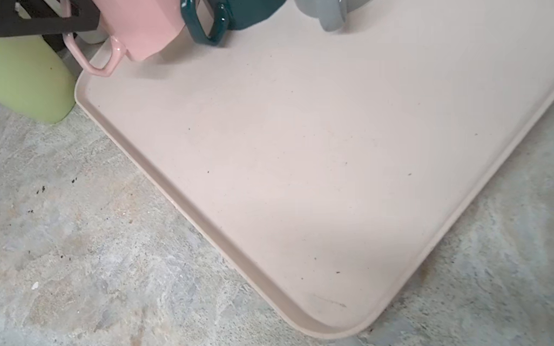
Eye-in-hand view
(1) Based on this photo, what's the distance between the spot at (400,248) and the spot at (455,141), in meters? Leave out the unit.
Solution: 0.067
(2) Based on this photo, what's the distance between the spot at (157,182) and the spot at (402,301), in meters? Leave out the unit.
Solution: 0.191
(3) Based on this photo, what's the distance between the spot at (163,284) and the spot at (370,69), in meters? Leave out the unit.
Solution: 0.208
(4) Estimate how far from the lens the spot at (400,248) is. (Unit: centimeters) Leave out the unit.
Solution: 21.8
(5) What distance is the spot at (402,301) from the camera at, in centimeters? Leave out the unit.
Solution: 20.9
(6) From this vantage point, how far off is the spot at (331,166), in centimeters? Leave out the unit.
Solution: 25.3
